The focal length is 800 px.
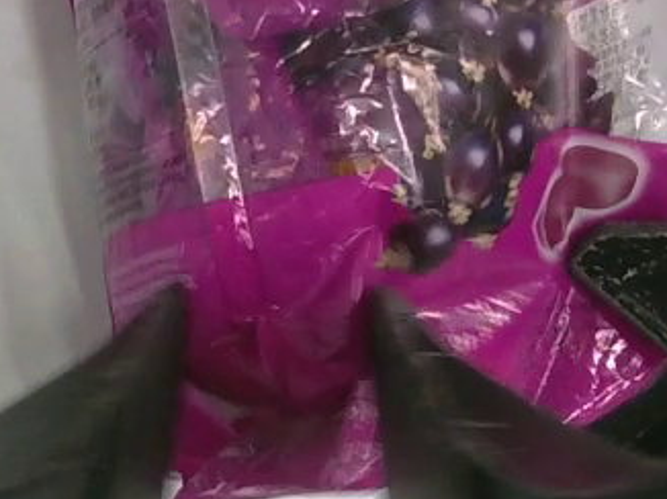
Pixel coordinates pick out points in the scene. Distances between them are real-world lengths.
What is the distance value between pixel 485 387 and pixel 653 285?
0.101m

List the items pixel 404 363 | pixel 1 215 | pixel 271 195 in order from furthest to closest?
pixel 1 215
pixel 271 195
pixel 404 363

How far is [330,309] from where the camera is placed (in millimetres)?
135

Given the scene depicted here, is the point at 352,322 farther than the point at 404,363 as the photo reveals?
Yes

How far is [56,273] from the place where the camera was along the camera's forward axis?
181 millimetres

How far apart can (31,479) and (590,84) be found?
0.142 metres

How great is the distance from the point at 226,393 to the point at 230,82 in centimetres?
5.3

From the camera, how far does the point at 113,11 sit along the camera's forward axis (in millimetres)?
138

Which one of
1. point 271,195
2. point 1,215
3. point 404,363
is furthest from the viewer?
point 1,215

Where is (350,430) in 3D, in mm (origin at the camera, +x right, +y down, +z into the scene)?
(3, 32, 142)

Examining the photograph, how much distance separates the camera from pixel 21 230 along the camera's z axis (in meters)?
0.178

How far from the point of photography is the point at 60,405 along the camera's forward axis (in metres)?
0.091

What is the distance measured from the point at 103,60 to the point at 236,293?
0.050m

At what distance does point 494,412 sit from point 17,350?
4.75 inches

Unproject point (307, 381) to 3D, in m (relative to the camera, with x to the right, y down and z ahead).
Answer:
(-0.004, 0.022, 0.135)

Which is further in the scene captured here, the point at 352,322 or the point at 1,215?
the point at 1,215

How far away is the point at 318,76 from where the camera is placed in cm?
13.8

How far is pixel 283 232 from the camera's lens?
132 millimetres

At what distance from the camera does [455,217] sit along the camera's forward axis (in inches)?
5.89

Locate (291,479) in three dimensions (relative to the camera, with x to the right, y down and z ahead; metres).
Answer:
(-0.008, 0.040, 0.142)

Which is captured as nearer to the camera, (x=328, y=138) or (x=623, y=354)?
(x=328, y=138)

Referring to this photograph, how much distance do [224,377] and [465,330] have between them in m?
0.049

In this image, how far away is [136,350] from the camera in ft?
0.365
